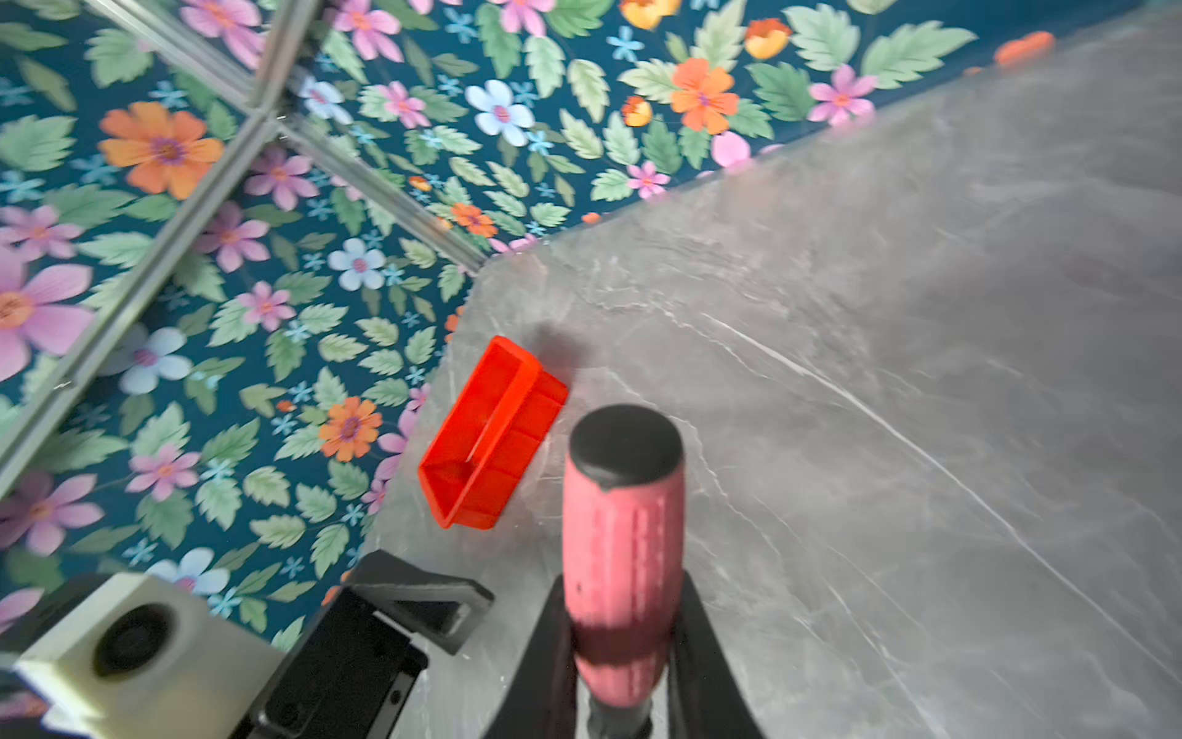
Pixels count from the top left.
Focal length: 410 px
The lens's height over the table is 0.310m.
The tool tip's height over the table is 0.226m.
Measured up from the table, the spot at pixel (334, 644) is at 0.212m.
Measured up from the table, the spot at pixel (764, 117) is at 0.033m.
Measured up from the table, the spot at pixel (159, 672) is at 0.270m.
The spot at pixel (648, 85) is 0.116m above the table.
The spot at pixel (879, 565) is 0.000m above the table.
